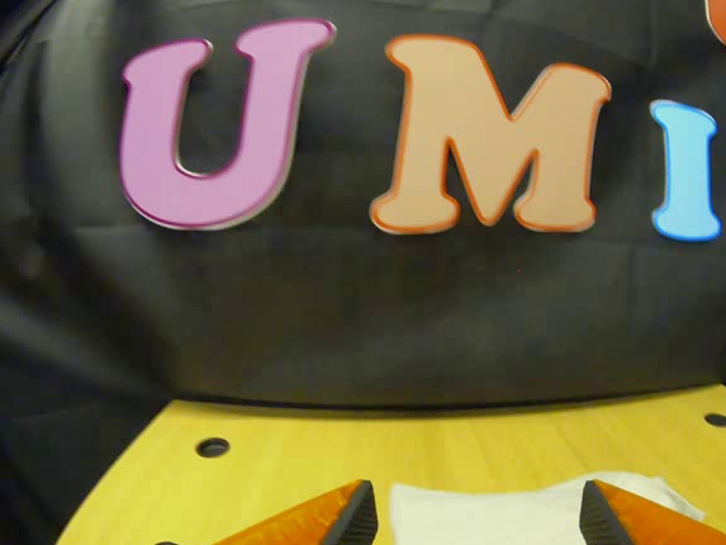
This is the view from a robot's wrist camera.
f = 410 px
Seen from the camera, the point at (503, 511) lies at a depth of 14 inches.
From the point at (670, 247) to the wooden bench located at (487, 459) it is 19 inches.
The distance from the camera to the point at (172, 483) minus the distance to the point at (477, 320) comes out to -6 inches.
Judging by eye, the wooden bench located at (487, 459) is 19 inches from the camera.
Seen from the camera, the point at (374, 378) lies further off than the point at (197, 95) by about 5 inches.
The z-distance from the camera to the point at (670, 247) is 20 inches.
